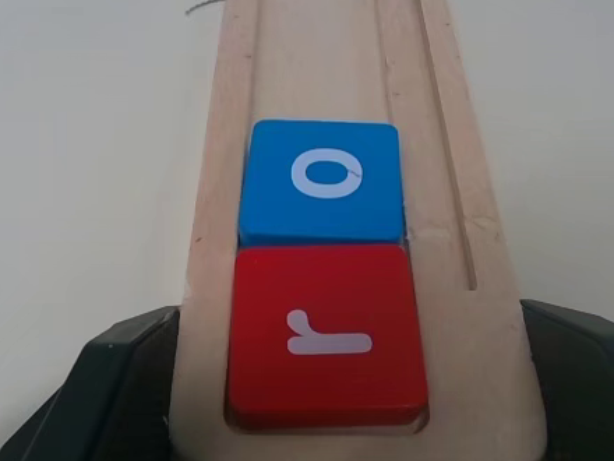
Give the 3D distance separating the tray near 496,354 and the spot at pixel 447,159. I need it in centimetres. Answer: about 4.7 centimetres
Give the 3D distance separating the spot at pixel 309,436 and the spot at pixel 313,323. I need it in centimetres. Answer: about 1.8 centimetres
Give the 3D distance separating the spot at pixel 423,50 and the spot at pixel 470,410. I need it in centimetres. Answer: about 9.3 centimetres
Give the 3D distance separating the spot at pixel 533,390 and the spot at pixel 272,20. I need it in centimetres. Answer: about 11.3 centimetres
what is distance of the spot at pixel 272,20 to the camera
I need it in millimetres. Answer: about 150 millimetres
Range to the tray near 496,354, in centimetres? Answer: about 9.1 centimetres
